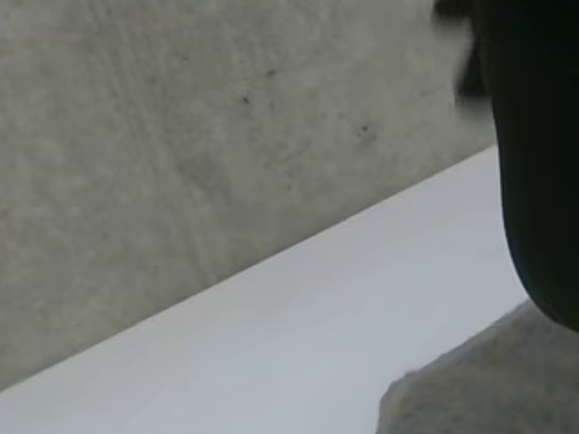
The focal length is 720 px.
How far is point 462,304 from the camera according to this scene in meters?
0.515

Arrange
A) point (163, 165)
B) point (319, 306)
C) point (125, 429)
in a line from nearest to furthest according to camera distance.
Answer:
point (125, 429) → point (319, 306) → point (163, 165)

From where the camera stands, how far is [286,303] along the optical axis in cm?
59.2

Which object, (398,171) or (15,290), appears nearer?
(15,290)

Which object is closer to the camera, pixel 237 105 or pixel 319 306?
pixel 319 306

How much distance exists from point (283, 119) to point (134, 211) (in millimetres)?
174

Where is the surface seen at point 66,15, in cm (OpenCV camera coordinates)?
(-19.9, -18.1, 62.2)

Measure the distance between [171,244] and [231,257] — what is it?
0.062m

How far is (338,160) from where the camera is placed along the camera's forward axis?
29.36 inches

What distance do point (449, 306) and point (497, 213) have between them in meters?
0.162

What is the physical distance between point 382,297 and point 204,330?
14.8cm

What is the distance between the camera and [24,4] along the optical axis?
606 mm

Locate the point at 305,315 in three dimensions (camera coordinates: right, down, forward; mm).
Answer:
(11, 75, 558)

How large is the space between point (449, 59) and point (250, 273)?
33.0 cm

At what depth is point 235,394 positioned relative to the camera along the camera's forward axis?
0.473 meters

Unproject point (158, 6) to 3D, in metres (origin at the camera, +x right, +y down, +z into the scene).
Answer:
(-0.123, -0.197, 0.656)

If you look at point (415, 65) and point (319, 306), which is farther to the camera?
point (415, 65)

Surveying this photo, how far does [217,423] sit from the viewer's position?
443 millimetres

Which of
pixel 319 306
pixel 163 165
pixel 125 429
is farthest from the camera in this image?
pixel 163 165

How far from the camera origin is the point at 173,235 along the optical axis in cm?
67.7

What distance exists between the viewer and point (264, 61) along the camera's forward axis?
2.310ft

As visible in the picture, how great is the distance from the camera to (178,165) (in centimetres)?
67.5

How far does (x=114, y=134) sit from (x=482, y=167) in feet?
1.247
